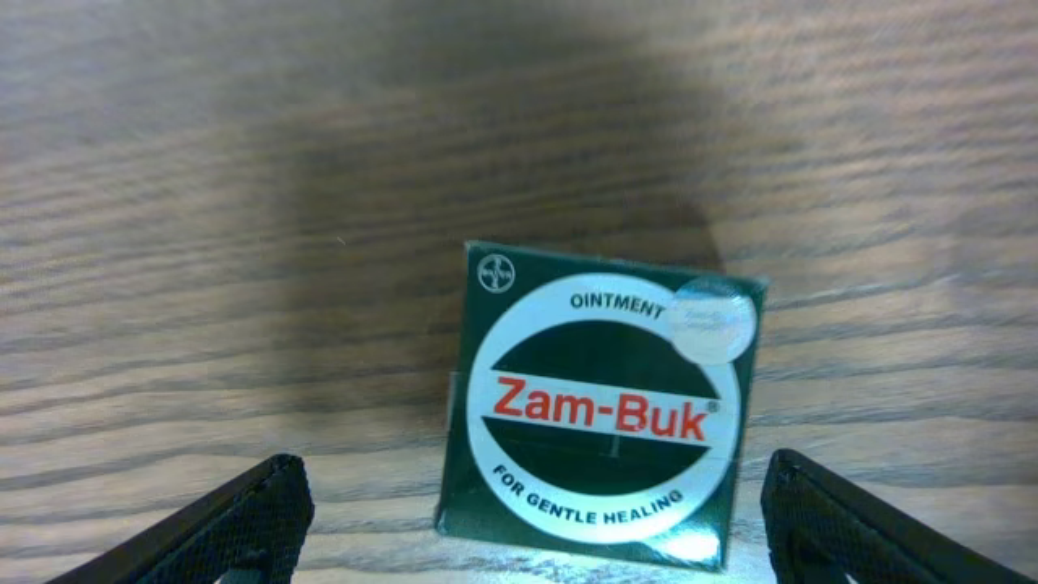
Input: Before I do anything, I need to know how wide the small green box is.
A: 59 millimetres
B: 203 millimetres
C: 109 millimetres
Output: A: 59 millimetres
